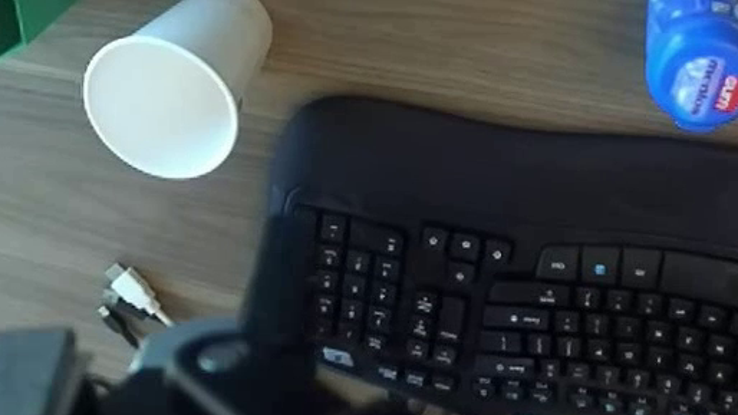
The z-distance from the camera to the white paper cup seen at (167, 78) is 61.5 cm.
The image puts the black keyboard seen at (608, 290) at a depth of 63.2 cm.
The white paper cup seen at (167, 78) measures 11.1 cm across.
